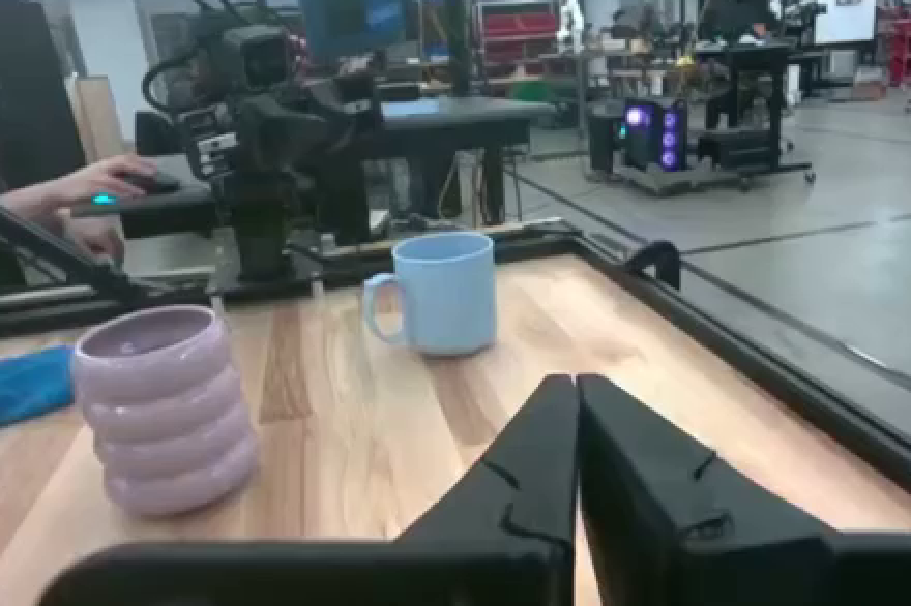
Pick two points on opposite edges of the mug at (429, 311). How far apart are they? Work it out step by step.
Real size ≈ 11.0 cm
Edge pixels: (429, 234), (429, 354)
Apparent size = 354 - 234 = 120 px
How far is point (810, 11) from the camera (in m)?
5.343
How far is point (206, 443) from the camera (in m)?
0.388
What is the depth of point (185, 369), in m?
0.372
